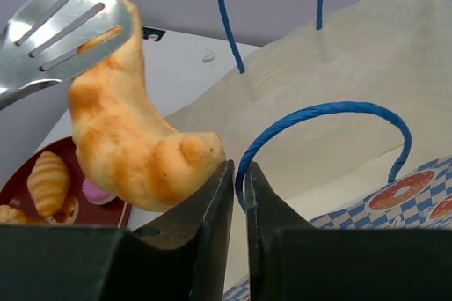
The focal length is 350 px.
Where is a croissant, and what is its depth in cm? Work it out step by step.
Position in the image: (48, 179)
Opposite edges: (36, 209), (61, 158)
Size in the image = √((61 − 36)² + (209 − 158)²) = 57 px
True size ≈ 9.9 cm
Depth = focal length × true size / size in the image = 350 × 9.9 / 57 = 60.8 cm
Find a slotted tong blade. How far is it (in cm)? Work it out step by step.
Position in the image: (35, 56)
Opposite edges: (12, 16), (59, 83)
Size in the image = √((59 − 12)² + (83 − 16)²) = 82 px
True size ≈ 3.8 cm
Depth = focal length × true size / size in the image = 350 × 3.8 / 82 = 16.2 cm
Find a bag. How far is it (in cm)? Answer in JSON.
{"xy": [398, 51], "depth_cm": 34.3}
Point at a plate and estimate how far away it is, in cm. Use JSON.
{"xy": [78, 212], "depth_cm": 59.9}
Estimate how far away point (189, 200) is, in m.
0.100
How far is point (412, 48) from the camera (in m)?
0.345
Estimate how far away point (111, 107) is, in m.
0.161
